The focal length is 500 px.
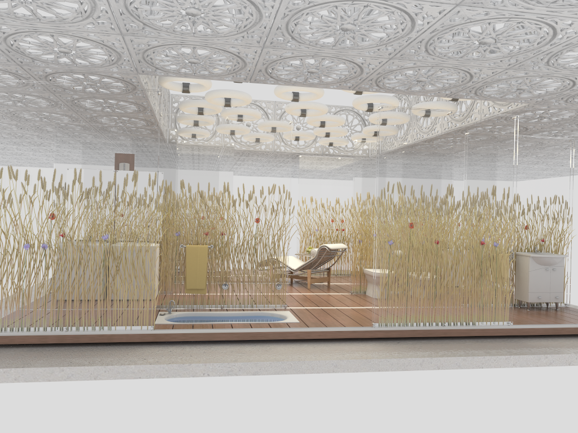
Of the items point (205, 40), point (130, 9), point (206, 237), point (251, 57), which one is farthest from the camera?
point (206, 237)

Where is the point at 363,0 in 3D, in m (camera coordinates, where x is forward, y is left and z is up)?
(3.47, -0.51, 1.50)

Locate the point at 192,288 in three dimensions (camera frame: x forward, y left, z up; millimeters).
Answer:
(6622, 1281, -952)

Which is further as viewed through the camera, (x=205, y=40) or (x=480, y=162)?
(x=480, y=162)

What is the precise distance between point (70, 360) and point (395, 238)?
146 inches

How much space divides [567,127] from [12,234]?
782cm

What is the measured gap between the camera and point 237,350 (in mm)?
5315

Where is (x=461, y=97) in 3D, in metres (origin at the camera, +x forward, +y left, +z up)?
(6.11, -2.10, 1.46)

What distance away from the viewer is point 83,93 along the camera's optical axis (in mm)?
5266

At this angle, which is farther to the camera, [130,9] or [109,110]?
[109,110]

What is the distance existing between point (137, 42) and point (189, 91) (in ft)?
8.58

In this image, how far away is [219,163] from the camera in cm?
676

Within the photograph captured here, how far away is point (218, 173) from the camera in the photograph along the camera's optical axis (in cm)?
676

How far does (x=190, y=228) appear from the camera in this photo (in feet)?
22.0

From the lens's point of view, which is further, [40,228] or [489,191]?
[489,191]

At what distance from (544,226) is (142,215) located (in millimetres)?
5935

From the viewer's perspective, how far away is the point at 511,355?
5435 mm

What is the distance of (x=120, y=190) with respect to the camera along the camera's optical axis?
17.5ft

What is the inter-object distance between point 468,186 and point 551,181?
2.46 m

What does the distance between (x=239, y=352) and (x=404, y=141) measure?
10.0ft

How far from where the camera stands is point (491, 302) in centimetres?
613

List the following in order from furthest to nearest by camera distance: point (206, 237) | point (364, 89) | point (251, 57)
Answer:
point (206, 237) → point (364, 89) → point (251, 57)

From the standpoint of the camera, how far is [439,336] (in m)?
6.22
